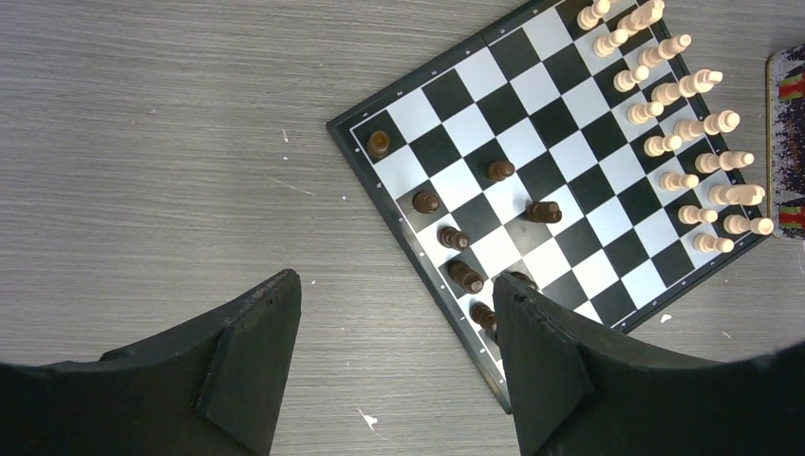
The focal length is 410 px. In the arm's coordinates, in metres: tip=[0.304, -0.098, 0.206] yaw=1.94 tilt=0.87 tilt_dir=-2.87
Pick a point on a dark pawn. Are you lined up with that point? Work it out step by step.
Dark pawn: at (543, 213)
Spot straight below the gripper: (370, 250)
Offset right in the picture ≈ 0.126 m
Offset up in the picture ≈ 0.030 m
Picture right, in the arm's axes = (cos(yaw), sin(yaw)) = (cos(1.94), sin(1.94)) = (-0.361, 0.933)
Picture up, in the arm's axes = (-sin(yaw), cos(yaw)) = (-0.933, -0.361)
Move = offset right × picture right + offset up × picture up = 0.126 × (-0.361, 0.933) + 0.030 × (-0.933, -0.361) = (-0.073, 0.107) m
Target = tip + move = (0.304, -0.098) + (-0.073, 0.107) = (0.231, 0.009) m
Distance to move = √((-0.073)² + 0.107²) = 0.130 m
Lined up (within 0.02 m)? 0.130 ≥ 0.02, so no
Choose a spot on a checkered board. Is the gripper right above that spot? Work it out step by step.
Checkered board: at (515, 100)
Spot straight below the gripper: (370, 250)
Offset right in the picture ≈ 0.114 m
Offset up in the picture ≈ 0.121 m
Picture right, in the arm's axes = (cos(yaw), sin(yaw)) = (cos(1.94), sin(1.94)) = (-0.361, 0.933)
Picture up, in the arm's axes = (-sin(yaw), cos(yaw)) = (-0.933, -0.361)
Move = offset right × picture right + offset up × picture up = 0.114 × (-0.361, 0.933) + 0.121 × (-0.933, -0.361) = (-0.154, 0.063) m
Target = tip + move = (0.304, -0.098) + (-0.154, 0.063) = (0.150, -0.035) m
Distance to move = √((-0.154)² + 0.063²) = 0.166 m
Lined up (within 0.02 m)? 0.166 ≥ 0.02, so no
